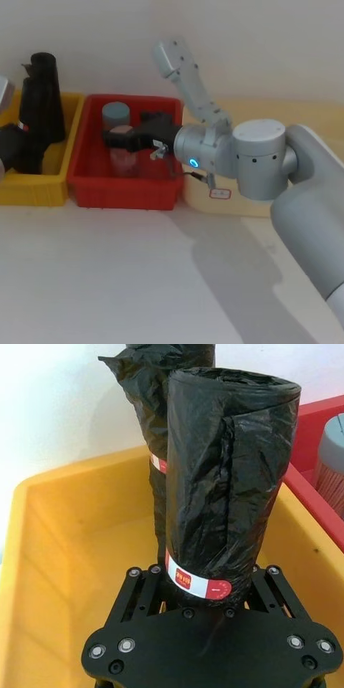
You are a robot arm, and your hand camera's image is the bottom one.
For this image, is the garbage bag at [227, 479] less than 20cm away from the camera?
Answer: Yep.
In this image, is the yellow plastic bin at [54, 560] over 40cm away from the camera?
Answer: Nope.
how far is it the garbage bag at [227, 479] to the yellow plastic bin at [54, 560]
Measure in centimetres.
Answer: 18.0
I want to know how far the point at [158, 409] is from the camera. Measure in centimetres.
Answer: 14.7
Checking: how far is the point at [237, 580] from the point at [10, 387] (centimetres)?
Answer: 18.3
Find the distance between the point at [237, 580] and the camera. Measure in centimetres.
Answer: 11.6
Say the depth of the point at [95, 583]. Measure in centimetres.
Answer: 23.7
